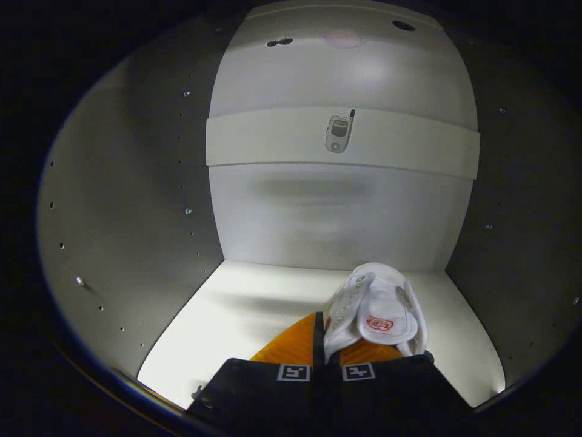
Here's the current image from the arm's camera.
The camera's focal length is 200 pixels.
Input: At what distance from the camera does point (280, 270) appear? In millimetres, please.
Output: ~252 millimetres
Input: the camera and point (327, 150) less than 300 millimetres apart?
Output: Yes
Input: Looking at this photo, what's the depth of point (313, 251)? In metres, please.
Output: ~0.249 metres
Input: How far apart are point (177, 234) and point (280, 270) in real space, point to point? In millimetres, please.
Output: ~139 millimetres
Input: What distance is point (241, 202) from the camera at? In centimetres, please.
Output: ~24.0 centimetres
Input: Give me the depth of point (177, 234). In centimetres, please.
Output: ~19.4 centimetres
